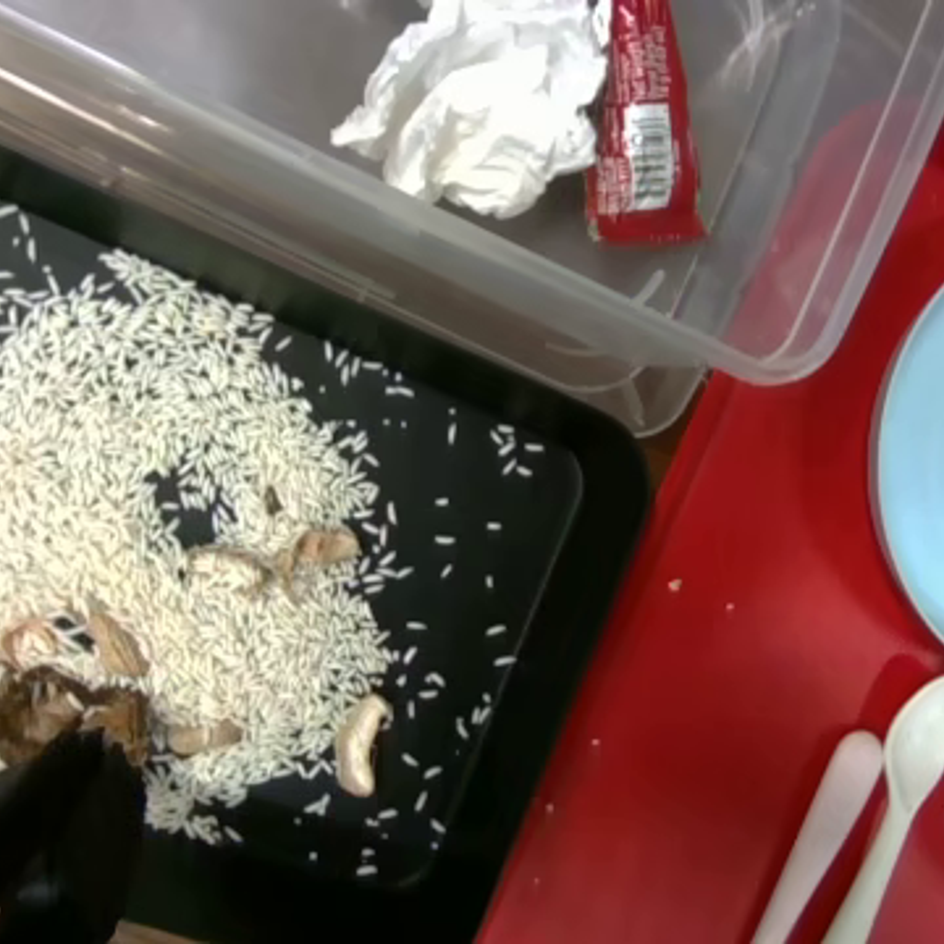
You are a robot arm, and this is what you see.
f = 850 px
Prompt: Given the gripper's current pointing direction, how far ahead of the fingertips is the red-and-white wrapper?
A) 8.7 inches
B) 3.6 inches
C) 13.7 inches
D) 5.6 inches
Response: A)

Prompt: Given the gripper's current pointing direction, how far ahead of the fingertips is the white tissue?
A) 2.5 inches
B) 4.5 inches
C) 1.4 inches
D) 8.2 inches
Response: D)

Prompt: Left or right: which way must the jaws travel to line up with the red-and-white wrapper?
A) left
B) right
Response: B)

